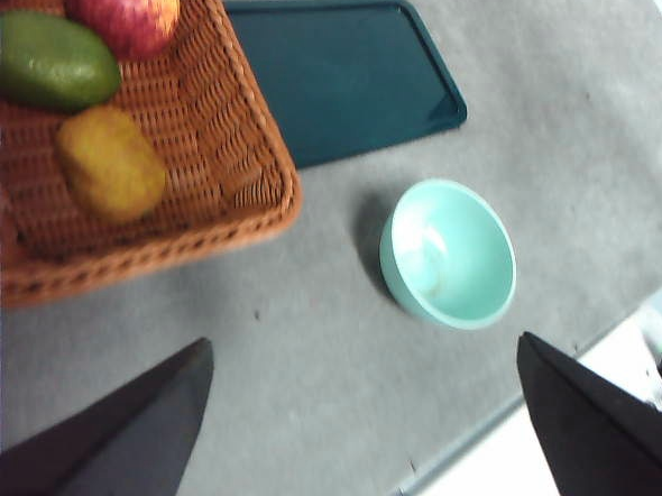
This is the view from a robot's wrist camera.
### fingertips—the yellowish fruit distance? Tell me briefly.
Approximately 23.7 cm.

